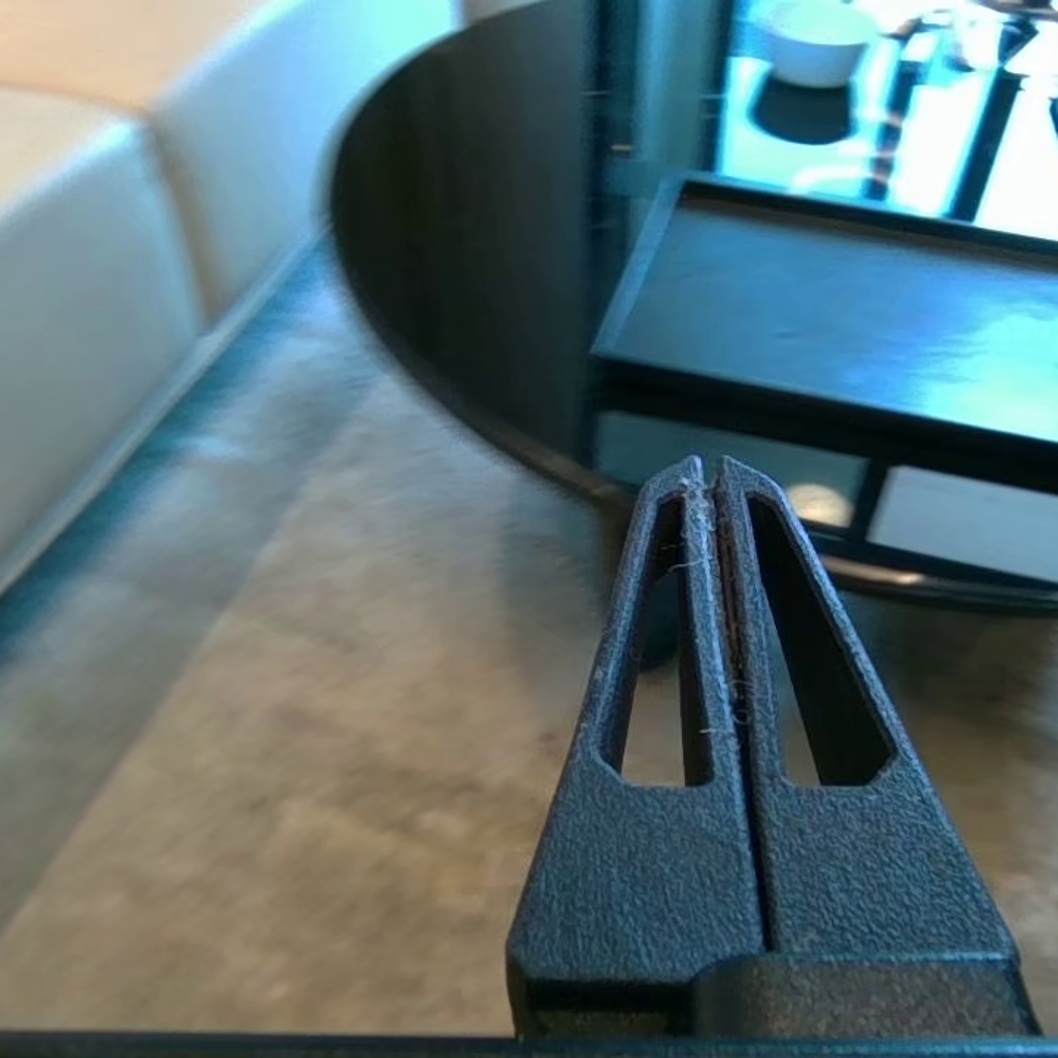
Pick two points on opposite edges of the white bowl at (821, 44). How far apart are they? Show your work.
True size ≈ 9.4 cm
Opposite edges: (767, 44), (867, 44)
Apparent size = 867 - 767 = 100 px
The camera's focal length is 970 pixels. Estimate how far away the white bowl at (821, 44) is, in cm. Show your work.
Depth = focal length × true size / apparent size = 970 × 9.4 / 100 = 91.2 cm
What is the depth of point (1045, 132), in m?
0.90
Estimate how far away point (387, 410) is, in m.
1.27
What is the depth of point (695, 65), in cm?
95.1
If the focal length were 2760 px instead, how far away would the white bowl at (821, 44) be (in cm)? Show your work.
Depth = focal length × true size / apparent size = 2760 × 9.4 / 100 = 259.4 cm
